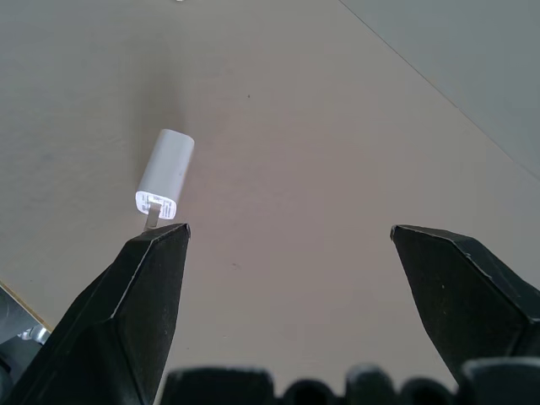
How wide does the hand have to open to take the small white cube-shaped plastic charger located at (162, 181), in inches? 1 in
